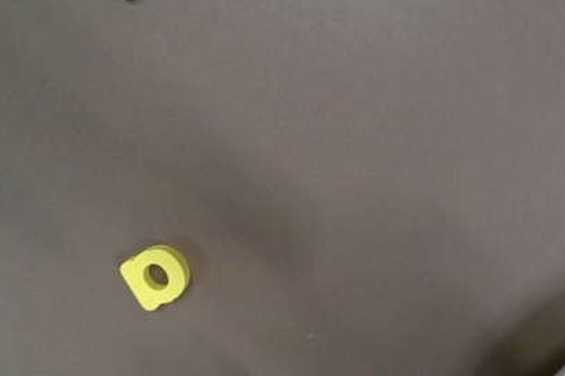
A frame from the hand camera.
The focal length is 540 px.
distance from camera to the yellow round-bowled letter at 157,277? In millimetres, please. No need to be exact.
231
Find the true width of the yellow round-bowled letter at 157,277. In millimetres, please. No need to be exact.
28
